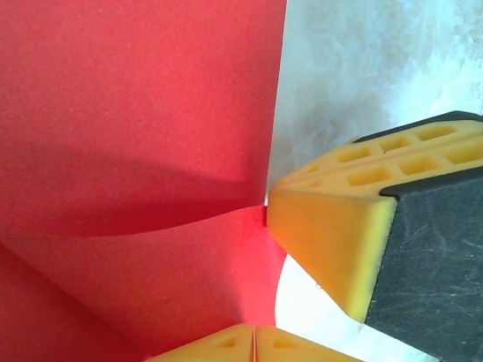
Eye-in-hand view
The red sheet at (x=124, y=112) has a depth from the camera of eight centimetres.
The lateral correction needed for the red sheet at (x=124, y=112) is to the left.
